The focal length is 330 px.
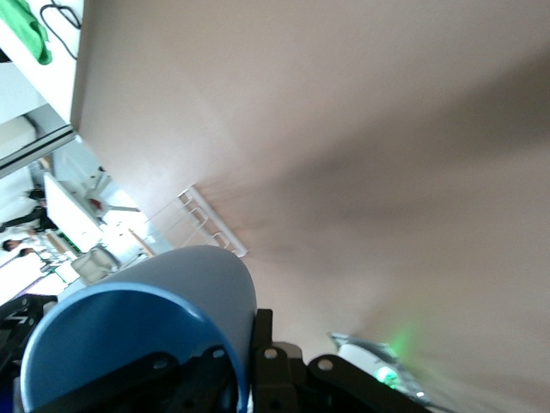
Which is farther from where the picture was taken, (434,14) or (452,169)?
(452,169)

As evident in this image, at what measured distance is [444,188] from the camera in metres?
0.406

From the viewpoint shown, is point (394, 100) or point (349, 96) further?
point (349, 96)

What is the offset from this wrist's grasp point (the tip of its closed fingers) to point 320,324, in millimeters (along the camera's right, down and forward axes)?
(125, 250, 716)

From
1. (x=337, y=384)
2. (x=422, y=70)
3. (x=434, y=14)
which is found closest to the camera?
(x=337, y=384)

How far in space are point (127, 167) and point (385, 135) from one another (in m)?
0.865

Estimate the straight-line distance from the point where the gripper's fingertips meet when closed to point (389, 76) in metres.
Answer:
0.313

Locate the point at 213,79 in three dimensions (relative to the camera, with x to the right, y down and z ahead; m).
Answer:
(-0.103, -0.207, 0.536)

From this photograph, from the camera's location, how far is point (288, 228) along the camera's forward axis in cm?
67.8

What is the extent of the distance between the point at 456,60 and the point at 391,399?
1.068 ft

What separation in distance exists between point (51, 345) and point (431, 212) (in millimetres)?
430

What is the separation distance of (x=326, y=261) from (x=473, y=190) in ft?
1.104

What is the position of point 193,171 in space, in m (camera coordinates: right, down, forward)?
(-0.195, -0.084, 0.777)

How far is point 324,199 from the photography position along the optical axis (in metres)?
0.552

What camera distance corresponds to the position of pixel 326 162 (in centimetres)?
49.7

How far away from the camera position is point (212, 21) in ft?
1.521

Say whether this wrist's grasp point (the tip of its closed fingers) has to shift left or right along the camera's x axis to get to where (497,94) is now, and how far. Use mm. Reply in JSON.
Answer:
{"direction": "right", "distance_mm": 219}

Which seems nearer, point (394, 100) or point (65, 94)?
point (394, 100)

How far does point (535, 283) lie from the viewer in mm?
409

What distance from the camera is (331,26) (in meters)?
0.366

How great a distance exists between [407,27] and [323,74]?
11.3 centimetres

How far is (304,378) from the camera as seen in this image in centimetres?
11.0

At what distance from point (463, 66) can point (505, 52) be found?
3.4cm

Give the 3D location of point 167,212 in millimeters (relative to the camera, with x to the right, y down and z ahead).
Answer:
(-343, 13, 1037)

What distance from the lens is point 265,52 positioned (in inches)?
17.40

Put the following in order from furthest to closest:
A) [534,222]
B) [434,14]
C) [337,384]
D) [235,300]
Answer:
[534,222] → [434,14] → [235,300] → [337,384]

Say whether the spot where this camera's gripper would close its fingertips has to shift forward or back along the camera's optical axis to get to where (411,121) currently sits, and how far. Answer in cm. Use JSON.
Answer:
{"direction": "forward", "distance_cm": 21.5}
